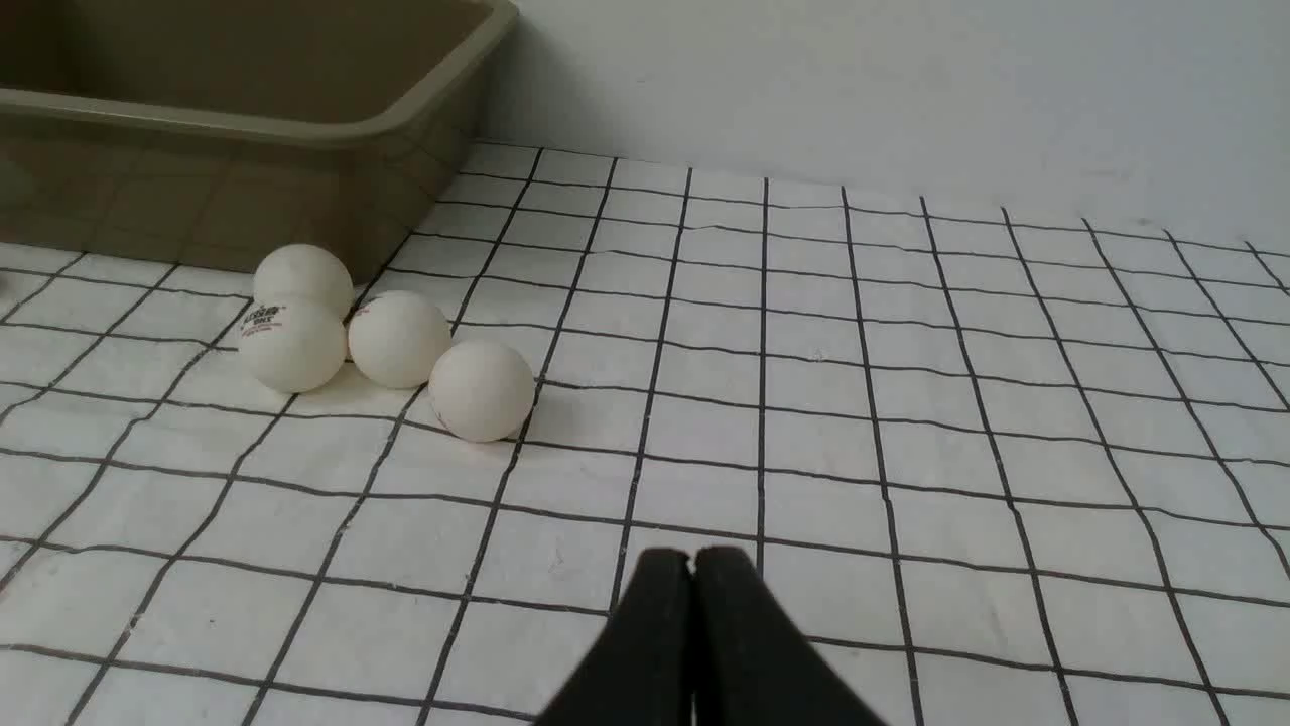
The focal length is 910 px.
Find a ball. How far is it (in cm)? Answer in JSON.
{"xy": [481, 379], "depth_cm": 34.2}
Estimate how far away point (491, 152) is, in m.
0.584
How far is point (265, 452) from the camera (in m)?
0.346
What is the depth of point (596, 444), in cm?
36.2
